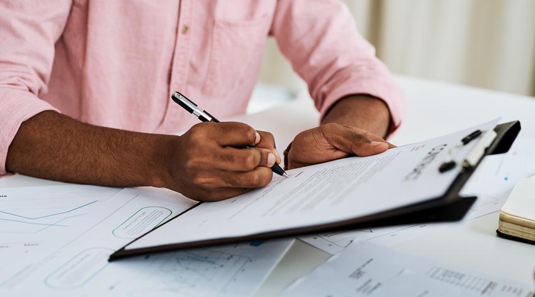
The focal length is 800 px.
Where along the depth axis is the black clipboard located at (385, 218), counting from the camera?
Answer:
57.5 centimetres
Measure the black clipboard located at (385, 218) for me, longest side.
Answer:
30.5 centimetres
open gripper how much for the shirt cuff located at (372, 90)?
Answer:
10.1 centimetres
